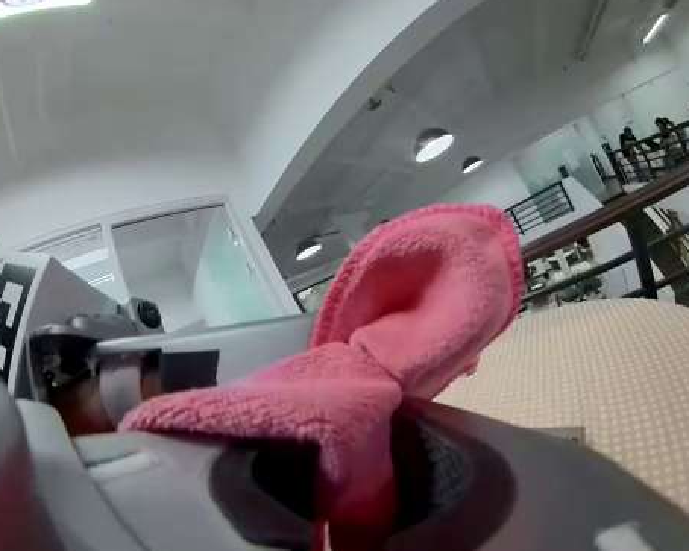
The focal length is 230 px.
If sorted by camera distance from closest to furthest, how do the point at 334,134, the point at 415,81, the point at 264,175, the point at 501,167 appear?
1. the point at 334,134
2. the point at 264,175
3. the point at 415,81
4. the point at 501,167

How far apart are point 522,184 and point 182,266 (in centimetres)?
756.8

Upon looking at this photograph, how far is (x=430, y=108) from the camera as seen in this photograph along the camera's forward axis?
4306mm

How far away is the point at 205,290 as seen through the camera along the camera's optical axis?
172.3 cm

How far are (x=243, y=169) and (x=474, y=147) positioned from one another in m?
6.13

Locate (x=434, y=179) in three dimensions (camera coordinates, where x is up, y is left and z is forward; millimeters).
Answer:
(2922, -2683, 6332)

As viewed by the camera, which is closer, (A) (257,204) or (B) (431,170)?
(A) (257,204)

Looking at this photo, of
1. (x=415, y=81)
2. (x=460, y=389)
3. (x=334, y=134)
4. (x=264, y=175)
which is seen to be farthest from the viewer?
(x=415, y=81)

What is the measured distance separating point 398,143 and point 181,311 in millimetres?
5837

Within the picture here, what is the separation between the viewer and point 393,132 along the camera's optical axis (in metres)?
4.78

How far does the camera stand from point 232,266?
1.93 metres

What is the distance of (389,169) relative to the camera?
6.43m

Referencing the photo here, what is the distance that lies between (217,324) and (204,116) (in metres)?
2.27

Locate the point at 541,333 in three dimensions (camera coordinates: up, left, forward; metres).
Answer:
(-0.207, -0.703, 0.641)

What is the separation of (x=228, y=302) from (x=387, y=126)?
15.739 ft

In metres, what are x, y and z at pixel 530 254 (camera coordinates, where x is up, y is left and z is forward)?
(0.103, -0.842, 0.851)

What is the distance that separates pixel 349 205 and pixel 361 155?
4.896ft

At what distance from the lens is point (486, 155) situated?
527.2cm

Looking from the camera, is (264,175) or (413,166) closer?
(264,175)

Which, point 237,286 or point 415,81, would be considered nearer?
point 237,286

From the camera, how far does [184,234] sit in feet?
5.71

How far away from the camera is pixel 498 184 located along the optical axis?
18.212ft

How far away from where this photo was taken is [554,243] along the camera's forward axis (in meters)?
0.77
